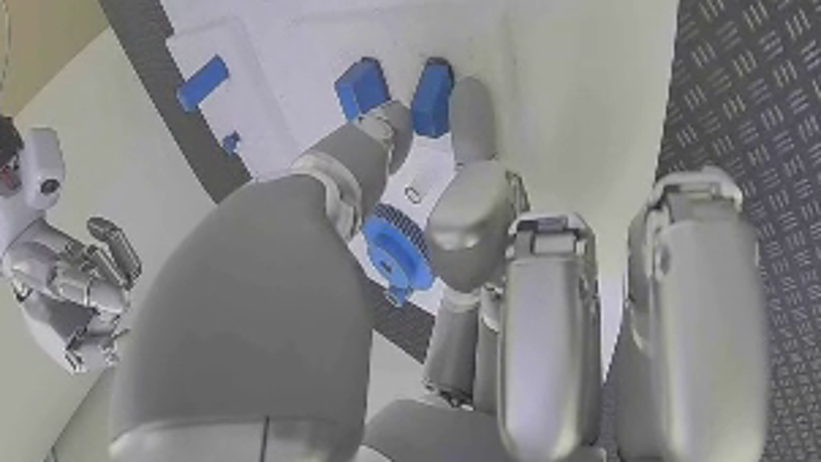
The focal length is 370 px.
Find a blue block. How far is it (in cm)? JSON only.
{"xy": [362, 88], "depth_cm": 14.2}
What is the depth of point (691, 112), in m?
0.091
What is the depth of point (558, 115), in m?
0.114
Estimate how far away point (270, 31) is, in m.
0.186
